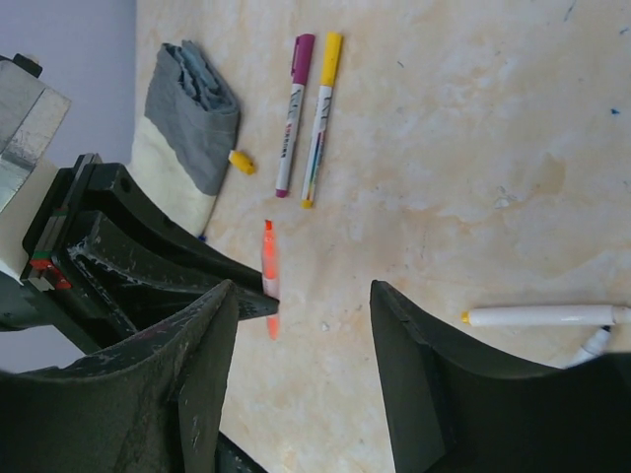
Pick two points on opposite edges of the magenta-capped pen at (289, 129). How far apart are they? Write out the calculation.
Actual size ~ 13.8 cm
Edge pixels: (279, 196), (305, 34)
Size in the image = sqrt((305 - 279)**2 + (196 - 34)**2) = 164 px
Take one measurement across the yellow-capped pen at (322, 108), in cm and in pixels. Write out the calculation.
Actual size ~ 13.8 cm
Edge pixels: (307, 208), (335, 33)
Size in the image = sqrt((335 - 307)**2 + (208 - 33)**2) = 177 px
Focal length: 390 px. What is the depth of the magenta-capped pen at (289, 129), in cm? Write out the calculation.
Distance = focal length * actual size / size in the image = 390 * 13.8 / 164 = 32.8 cm
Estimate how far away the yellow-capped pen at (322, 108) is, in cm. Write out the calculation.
Distance = focal length * actual size / size in the image = 390 * 13.8 / 177 = 30.4 cm
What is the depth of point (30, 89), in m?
0.128
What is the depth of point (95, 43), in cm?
70.4
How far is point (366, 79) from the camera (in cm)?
28.6
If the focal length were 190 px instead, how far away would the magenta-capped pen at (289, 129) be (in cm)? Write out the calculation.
Distance = focal length * actual size / size in the image = 190 * 13.8 / 164 = 16.0 cm
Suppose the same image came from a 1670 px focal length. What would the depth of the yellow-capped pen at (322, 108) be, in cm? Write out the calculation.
Distance = focal length * actual size / size in the image = 1670 * 13.8 / 177 = 130.2 cm
